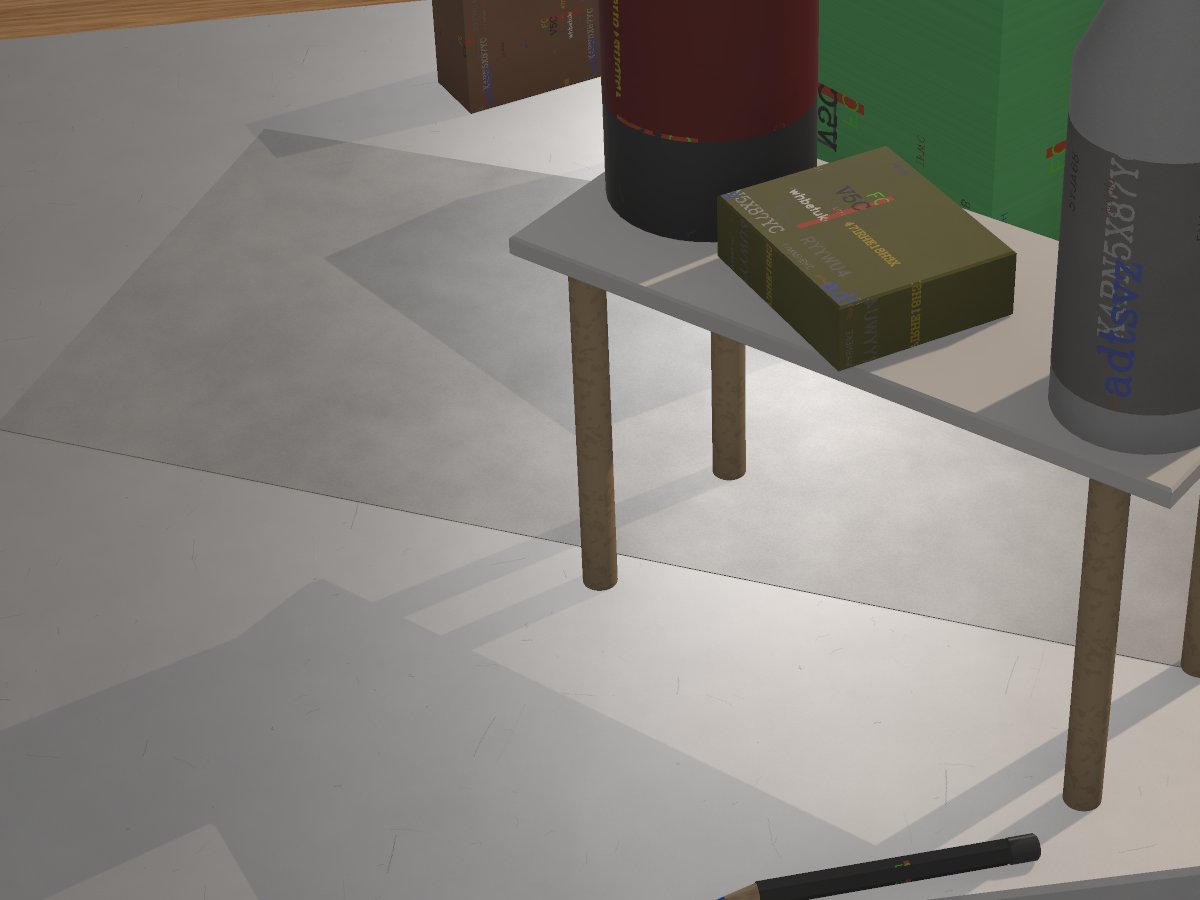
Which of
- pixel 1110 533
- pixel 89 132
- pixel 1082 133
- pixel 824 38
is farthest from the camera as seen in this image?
pixel 89 132

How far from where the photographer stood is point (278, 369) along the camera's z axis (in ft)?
3.941

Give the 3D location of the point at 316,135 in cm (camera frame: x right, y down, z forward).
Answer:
(-13.6, -15.1, 136.2)

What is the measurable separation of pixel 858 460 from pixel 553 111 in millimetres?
318

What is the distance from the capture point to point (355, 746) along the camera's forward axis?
1.008m

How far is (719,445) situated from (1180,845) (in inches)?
10.22

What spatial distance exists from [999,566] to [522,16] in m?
0.422

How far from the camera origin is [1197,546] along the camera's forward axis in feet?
3.252

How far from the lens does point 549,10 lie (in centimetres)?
136.3

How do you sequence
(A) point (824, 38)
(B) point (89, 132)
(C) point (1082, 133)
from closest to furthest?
(C) point (1082, 133) < (A) point (824, 38) < (B) point (89, 132)

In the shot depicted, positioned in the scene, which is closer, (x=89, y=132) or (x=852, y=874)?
(x=852, y=874)

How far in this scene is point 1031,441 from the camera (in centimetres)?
89.1

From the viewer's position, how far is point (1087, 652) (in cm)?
92.7

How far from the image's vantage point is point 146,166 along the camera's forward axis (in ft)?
4.408

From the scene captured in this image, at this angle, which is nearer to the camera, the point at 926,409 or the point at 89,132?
the point at 926,409

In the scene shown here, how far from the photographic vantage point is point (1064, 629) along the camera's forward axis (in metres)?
1.046

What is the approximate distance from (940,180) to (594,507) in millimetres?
273

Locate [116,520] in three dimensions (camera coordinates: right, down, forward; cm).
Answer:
(-19.1, 2.8, 112.0)

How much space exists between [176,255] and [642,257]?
36.0cm

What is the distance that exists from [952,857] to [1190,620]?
138 mm

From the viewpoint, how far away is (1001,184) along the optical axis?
1.207 meters

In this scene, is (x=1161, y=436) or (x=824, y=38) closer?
(x=1161, y=436)

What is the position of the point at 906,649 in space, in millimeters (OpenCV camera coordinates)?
(113, 73, 1040)
